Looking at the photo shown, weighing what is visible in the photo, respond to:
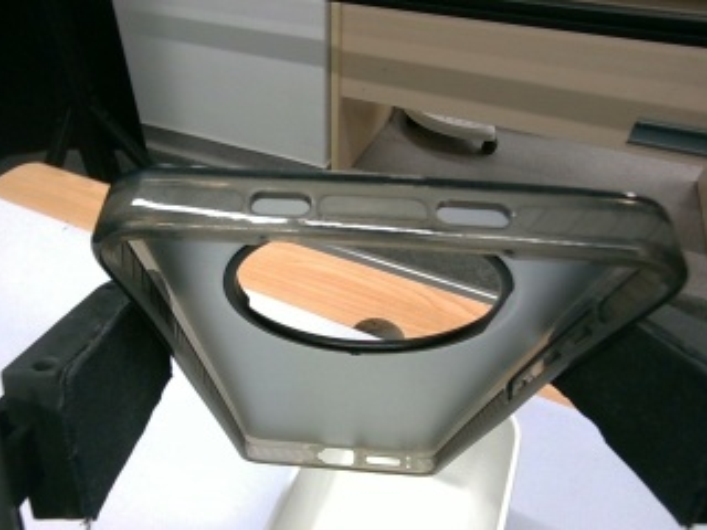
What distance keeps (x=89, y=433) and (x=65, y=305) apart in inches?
16.43

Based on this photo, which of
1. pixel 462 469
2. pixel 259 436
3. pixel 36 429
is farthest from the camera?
pixel 462 469

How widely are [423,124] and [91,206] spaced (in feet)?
4.877

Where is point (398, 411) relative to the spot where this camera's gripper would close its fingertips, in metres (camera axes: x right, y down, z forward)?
(0.011, 0.030, 0.008)

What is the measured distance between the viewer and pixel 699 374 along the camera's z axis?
68 mm

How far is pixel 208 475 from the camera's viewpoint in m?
0.315

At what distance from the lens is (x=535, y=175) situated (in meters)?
1.743

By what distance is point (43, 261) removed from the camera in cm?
45.8

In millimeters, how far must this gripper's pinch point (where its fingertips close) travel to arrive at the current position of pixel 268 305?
328

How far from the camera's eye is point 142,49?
1.575m

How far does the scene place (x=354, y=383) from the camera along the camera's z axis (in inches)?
3.90

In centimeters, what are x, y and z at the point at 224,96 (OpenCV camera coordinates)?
(-43.4, -56.7, 157.8)

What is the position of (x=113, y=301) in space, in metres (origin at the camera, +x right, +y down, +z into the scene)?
(-0.040, 0.006, 0.077)

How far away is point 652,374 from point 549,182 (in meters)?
1.783

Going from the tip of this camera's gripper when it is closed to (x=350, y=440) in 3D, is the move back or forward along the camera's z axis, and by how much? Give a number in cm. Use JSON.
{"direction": "forward", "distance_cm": 5.0}

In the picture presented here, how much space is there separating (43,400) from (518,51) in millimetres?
1348

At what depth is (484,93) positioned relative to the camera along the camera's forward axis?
4.270 feet

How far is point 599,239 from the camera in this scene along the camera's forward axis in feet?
0.185

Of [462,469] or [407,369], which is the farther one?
[462,469]

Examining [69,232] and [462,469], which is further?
[69,232]

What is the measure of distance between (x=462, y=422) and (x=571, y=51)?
1.276m

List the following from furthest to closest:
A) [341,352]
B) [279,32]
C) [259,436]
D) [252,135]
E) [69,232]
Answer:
[252,135] → [279,32] → [69,232] → [259,436] → [341,352]

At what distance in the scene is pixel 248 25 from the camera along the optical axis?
1.392m

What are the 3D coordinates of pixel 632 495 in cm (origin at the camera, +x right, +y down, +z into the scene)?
(17.9, 14.8, 32.1)

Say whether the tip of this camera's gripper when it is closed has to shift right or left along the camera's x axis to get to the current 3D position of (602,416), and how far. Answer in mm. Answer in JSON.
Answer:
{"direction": "right", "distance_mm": 43}

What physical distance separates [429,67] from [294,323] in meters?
1.100

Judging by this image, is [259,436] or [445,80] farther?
[445,80]
